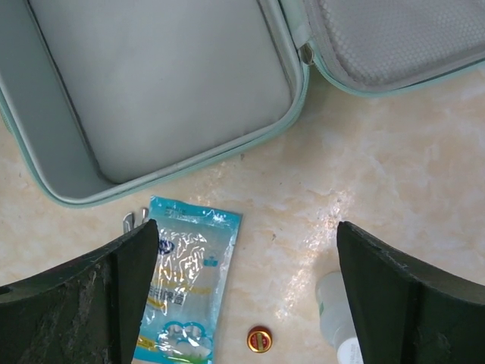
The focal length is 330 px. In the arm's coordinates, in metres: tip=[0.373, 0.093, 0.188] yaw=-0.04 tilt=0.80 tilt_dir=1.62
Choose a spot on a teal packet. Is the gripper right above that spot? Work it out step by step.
Teal packet: pixel (198, 229)
Going straight down, the gripper lands at: (267, 192)
Gap right in the image ~ -0.069 m
Gap up in the image ~ -0.039 m
Image right, in the arm's axes = (cos(yaw), sin(yaw)) = (cos(-0.04), sin(-0.04)) = (0.999, -0.040)
Image up, in the arm's axes = (-sin(yaw), cos(yaw)) = (0.040, 0.999)
Move = gap right * image right + gap up * image up = -0.069 * (0.999, -0.040) + (-0.039) * (0.040, 0.999) = (-0.070, -0.036) m
New position = tip + move = (0.373, 0.093) + (-0.070, -0.036) = (0.303, 0.057) m
Distance to move = sqrt((-0.070)**2 + (-0.036)**2) = 0.079 m
Lined up (within 0.02 m)? 0.079 >= 0.02, so no
